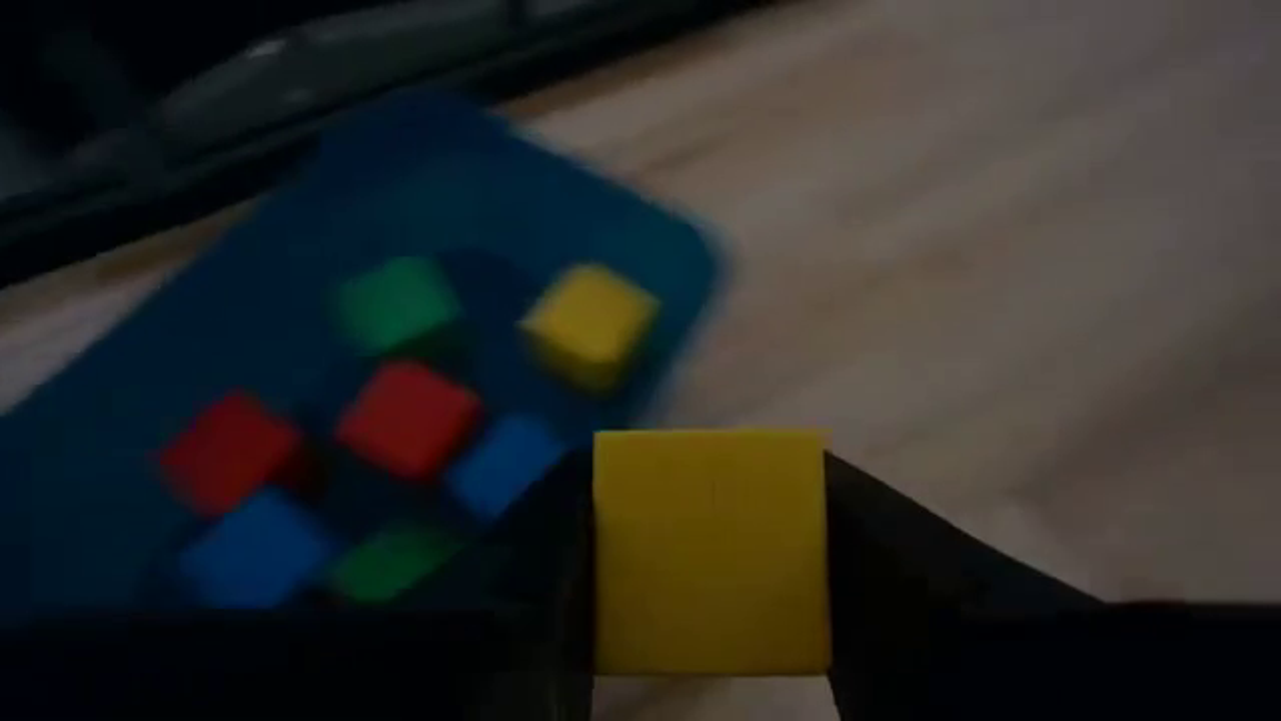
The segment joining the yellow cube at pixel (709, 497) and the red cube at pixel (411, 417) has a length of 0.132m.
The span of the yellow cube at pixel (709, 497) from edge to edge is 0.029m.
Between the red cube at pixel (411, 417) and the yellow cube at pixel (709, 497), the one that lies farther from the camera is the red cube.
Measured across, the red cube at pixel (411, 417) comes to 0.034m.
